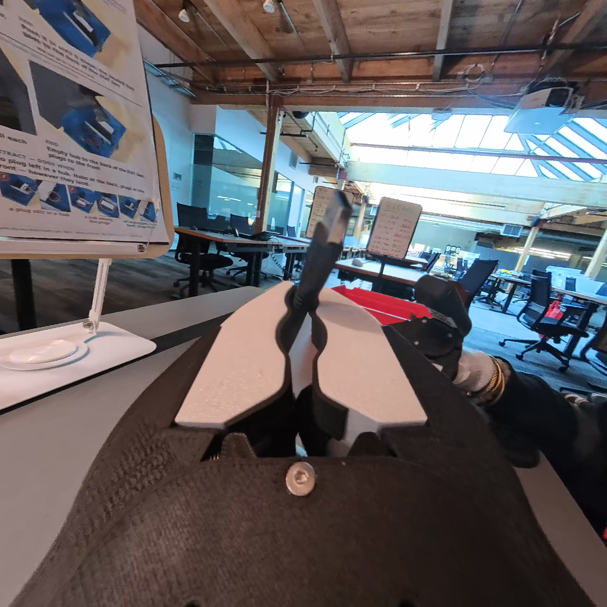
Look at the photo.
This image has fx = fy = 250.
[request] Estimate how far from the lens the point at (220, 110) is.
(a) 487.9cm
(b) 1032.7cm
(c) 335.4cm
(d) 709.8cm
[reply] (a)
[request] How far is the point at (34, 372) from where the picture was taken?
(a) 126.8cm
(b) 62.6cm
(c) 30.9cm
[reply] (c)
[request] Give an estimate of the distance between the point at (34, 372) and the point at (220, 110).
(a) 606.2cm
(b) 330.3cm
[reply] (a)
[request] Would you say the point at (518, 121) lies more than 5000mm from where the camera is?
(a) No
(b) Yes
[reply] (a)
